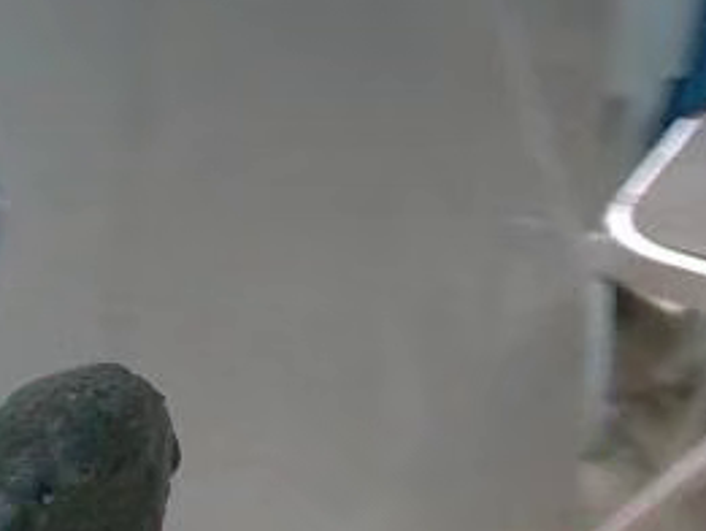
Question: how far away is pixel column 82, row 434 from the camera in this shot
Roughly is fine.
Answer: That's 83 mm.

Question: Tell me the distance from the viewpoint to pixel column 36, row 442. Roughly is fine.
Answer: It's about 79 mm away.

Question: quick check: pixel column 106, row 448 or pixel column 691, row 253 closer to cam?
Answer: Pixel column 106, row 448 sits closer.

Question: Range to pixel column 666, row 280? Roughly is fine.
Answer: Pixel column 666, row 280 sits about 868 mm away.

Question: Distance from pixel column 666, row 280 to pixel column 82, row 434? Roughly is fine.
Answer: About 832 mm.

